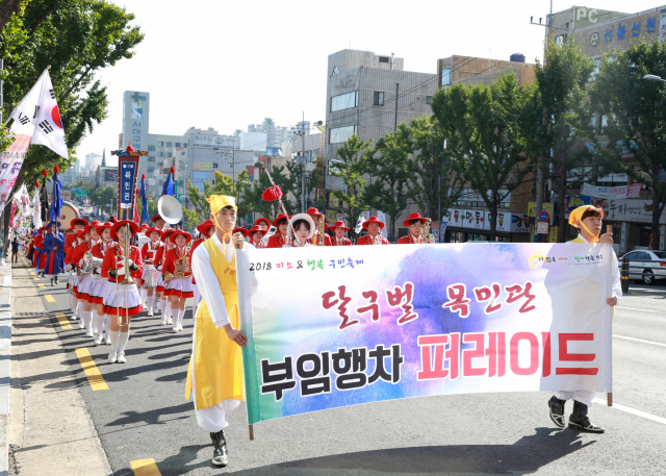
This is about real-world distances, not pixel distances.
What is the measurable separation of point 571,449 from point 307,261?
2.59 metres

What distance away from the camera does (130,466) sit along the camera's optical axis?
4590mm

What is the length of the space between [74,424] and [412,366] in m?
3.16

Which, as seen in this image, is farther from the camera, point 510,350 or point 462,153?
point 462,153

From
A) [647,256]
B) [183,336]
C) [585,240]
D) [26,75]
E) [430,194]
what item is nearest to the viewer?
[585,240]

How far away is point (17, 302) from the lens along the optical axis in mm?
14953

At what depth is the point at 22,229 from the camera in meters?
52.1

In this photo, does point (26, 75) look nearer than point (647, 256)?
Yes

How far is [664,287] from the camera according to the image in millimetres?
23812

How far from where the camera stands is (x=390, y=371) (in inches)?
184

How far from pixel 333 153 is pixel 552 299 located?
53.6 metres

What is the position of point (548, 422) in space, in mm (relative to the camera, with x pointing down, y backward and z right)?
(1671, -5656, 1959)

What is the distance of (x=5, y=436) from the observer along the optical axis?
4.83m

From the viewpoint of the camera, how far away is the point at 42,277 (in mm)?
23281

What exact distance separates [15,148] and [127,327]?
5.83 metres

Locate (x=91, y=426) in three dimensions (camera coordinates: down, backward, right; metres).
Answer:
(1.68, -5.57, -2.16)

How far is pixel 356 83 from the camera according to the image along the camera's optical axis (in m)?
56.7

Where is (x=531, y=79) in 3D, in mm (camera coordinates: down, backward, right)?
(-11689, -46062, 14649)

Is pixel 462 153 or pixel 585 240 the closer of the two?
pixel 585 240

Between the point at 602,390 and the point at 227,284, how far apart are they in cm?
324

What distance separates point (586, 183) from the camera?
32.3m

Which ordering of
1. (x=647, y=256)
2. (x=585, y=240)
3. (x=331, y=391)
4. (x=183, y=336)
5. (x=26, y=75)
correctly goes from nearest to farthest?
(x=331, y=391), (x=585, y=240), (x=183, y=336), (x=26, y=75), (x=647, y=256)

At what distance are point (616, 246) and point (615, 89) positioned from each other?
1017 centimetres
